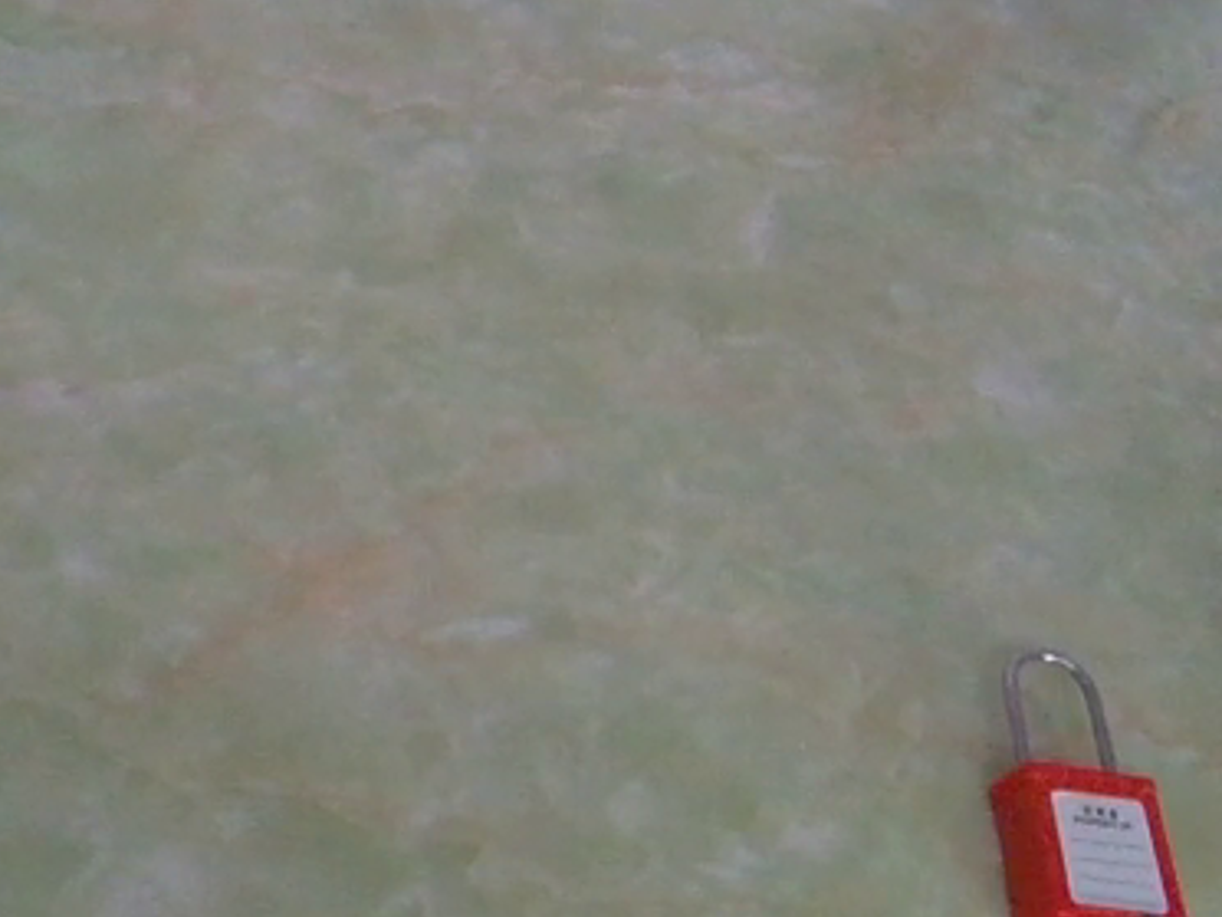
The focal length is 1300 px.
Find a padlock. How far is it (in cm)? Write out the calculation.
Pixel: (1082, 829)
Opposite edges: (997, 821), (1153, 784)
Size in the image = √((1153 - 997)² + (821 - 784)²) = 160 px
Actual size ≈ 4.3 cm
Depth = focal length × actual size / size in the image = 1300 × 4.3 / 160 = 34.9 cm
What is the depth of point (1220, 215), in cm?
53.2
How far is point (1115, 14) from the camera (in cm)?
60.5
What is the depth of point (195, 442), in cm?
37.3
